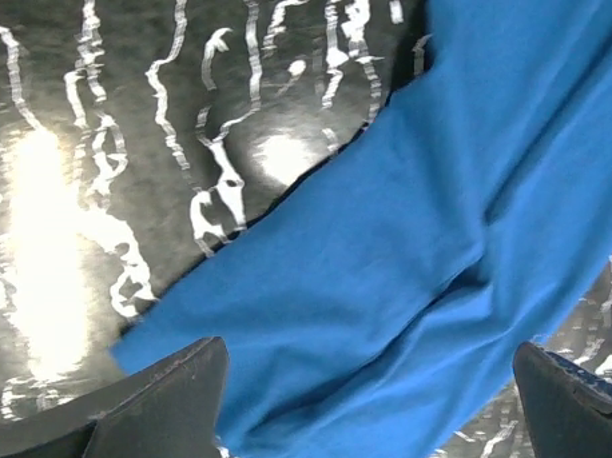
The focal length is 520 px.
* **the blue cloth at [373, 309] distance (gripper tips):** 156 millimeters.
